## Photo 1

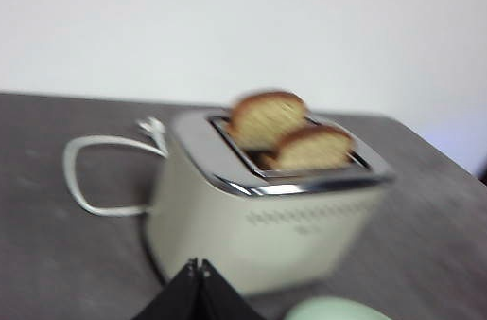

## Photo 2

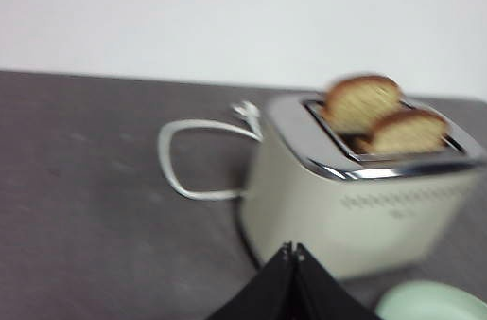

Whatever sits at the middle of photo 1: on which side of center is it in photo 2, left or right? Right.
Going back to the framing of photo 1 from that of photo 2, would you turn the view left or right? Right.
